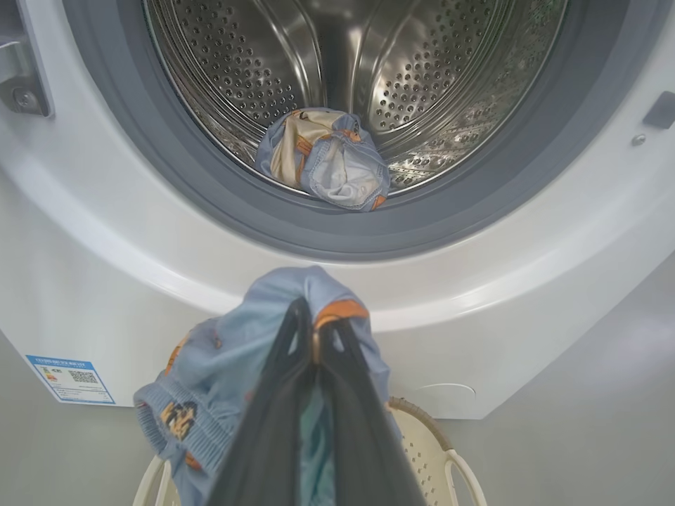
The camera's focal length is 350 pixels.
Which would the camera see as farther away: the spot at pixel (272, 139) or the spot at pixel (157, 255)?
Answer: the spot at pixel (272, 139)
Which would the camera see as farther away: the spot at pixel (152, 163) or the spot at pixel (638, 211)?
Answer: the spot at pixel (638, 211)
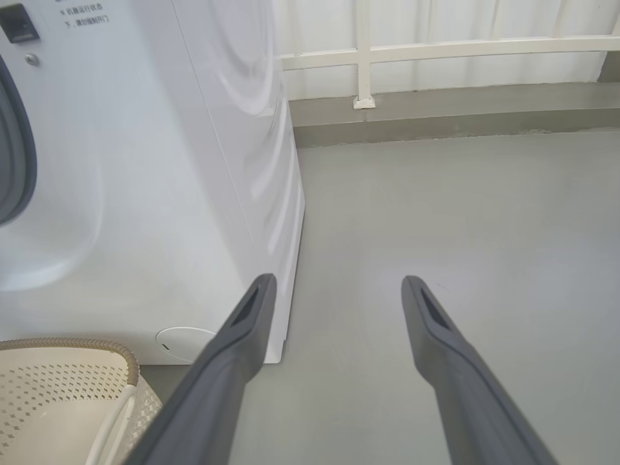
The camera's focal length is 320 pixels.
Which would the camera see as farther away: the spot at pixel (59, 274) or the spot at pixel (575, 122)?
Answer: the spot at pixel (575, 122)
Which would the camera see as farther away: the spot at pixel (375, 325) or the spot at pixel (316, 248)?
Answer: the spot at pixel (316, 248)
